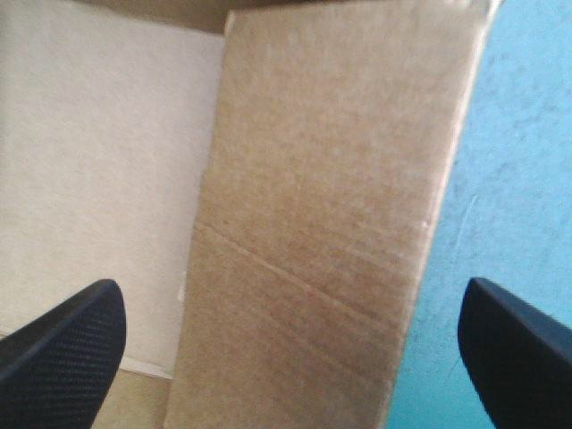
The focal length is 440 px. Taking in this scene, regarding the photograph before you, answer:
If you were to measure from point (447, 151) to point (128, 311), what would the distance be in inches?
7.55

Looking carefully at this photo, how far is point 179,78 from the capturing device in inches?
8.72

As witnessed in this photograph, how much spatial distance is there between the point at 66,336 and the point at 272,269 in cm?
6.9

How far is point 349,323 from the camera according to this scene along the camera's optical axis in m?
0.13

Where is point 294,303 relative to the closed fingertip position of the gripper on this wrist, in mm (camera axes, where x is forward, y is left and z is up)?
(19, -2, -3)

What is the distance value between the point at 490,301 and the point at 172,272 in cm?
16.6

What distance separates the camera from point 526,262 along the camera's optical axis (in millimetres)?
212

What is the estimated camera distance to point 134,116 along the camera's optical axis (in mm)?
226

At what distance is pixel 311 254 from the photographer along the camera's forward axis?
5.37 inches

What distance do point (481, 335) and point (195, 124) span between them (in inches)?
6.41

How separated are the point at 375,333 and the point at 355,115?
2.38 inches

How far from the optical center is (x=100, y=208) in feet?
0.76

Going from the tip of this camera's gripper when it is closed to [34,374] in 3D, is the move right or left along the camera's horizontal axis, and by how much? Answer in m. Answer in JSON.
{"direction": "left", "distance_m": 0.048}

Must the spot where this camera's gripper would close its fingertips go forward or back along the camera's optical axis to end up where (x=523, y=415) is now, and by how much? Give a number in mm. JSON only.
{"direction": "back", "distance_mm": 29}

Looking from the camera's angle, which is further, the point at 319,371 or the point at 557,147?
the point at 557,147

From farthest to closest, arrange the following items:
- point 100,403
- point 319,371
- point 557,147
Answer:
point 557,147, point 319,371, point 100,403

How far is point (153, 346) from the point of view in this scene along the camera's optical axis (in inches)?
9.28

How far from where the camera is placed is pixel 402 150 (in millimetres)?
114

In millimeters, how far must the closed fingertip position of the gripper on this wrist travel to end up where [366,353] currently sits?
24

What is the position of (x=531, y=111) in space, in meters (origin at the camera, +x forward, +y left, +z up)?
(0.204, -0.113, 0.038)

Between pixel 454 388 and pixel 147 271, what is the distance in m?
0.17

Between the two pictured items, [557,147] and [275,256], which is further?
[557,147]

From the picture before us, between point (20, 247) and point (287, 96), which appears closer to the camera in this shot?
point (287, 96)

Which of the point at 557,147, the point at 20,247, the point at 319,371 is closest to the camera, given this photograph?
the point at 319,371

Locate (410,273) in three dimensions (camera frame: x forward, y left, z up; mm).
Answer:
(113, -32, -20)

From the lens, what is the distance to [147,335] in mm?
236

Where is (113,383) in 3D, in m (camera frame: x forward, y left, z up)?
(0.237, 0.091, -0.101)
